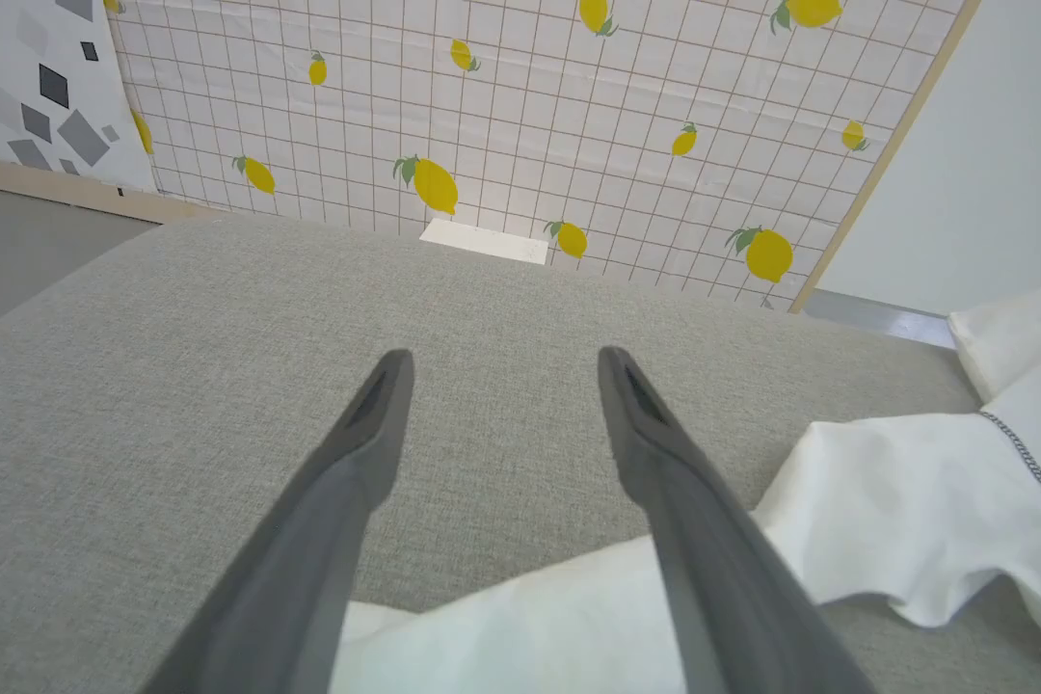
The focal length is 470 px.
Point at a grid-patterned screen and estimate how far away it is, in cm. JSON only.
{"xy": [547, 97], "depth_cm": 73.6}
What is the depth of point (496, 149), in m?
0.798
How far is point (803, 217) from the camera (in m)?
0.766
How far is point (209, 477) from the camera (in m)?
0.181
